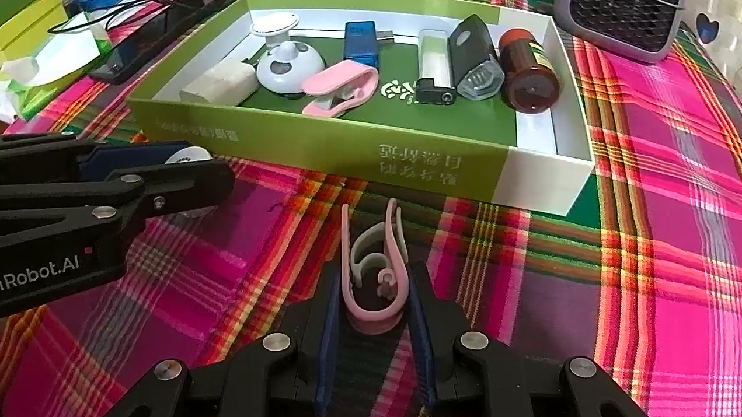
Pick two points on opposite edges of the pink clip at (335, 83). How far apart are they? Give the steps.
Real size ~ 2.5 cm
Opposite edges: (327, 67), (348, 109)
Apparent size = sqrt((348 - 327)**2 + (109 - 67)**2) = 47 px
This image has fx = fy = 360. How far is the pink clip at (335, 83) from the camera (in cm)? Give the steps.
Depth = focal length * real size / apparent size = 360 * 2.5 / 47 = 19.1 cm
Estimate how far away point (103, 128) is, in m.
0.213
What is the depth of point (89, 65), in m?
0.271
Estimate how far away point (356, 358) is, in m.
0.115
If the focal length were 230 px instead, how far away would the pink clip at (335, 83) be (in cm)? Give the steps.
Depth = focal length * real size / apparent size = 230 * 2.5 / 47 = 12.2 cm
